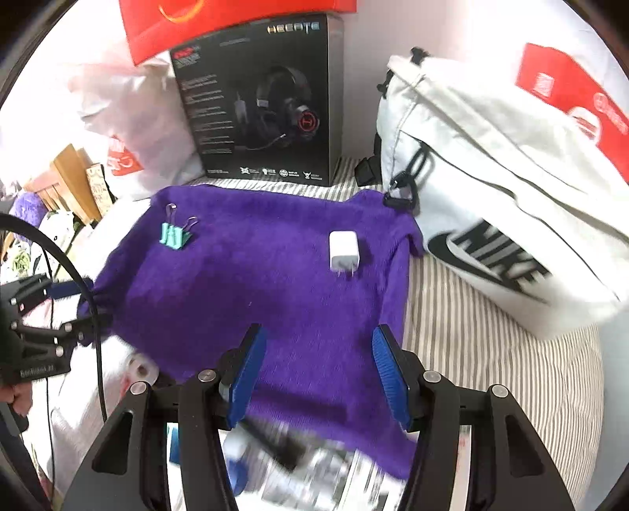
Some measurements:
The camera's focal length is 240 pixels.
The camera sees the surface at (221, 81) at a depth of twenty-one centimetres.
Between the surface at (493, 281) and the surface at (356, 456), the greater distance from the camera belongs to the surface at (493, 281).
In camera coordinates, the surface at (211, 126) has a depth of twenty-seven centimetres.
